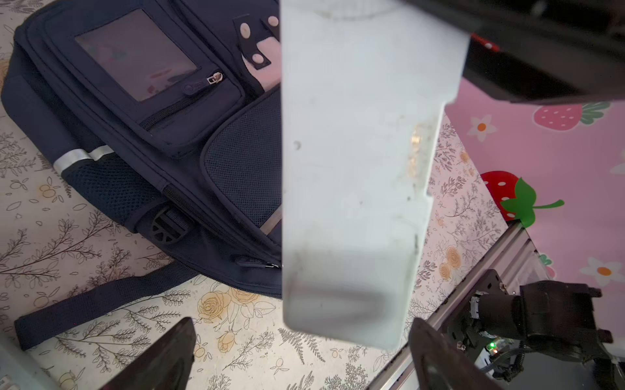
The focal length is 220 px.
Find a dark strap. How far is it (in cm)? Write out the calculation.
Position in the image: (94, 304)
Edges: (99, 285), (109, 311)
Apparent span = √((109 - 99)² + (311 - 285)²) = 28 px
Real span ≈ 2.4 cm
Distance = focal length · real span / apparent span = 220 · 2.4 / 28 = 18.9 cm
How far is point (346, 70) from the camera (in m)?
0.068
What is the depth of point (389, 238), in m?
0.081
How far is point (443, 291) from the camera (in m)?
0.383
